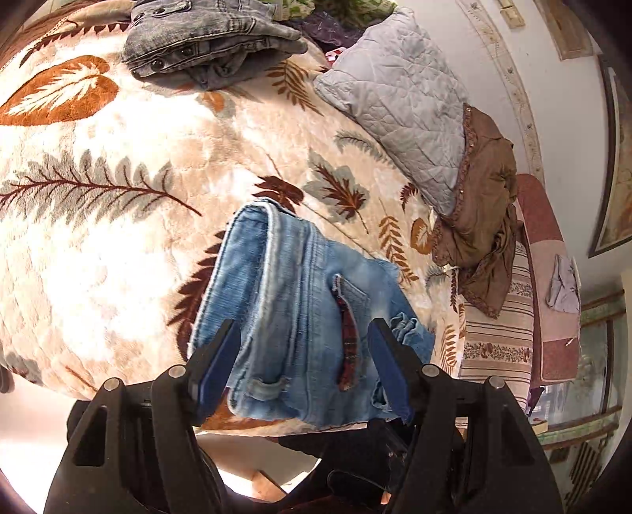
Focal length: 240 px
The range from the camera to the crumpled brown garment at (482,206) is 522 millimetres.
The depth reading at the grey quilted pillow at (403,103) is 412 millimetres.
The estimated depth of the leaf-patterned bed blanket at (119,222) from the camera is 147 millimetres.
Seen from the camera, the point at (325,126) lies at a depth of 388 millimetres.
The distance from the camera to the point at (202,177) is 202 millimetres.
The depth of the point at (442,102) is 443 millimetres.
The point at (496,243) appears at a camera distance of 576 millimetres.
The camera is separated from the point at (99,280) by 131 millimetres.
